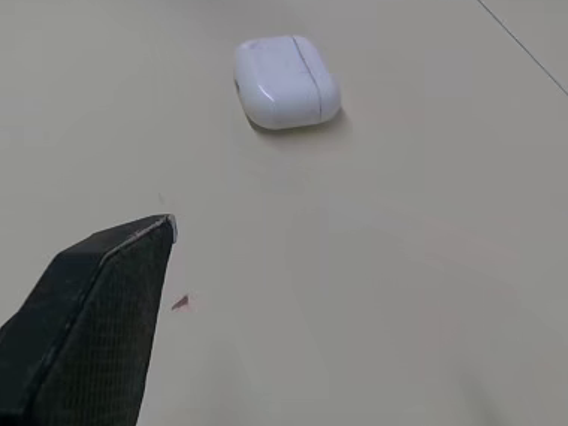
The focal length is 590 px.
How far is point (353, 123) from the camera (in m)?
0.265
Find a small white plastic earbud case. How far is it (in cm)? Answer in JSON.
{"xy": [287, 87], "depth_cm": 24.3}
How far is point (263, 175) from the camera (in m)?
0.237
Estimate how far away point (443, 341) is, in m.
0.196
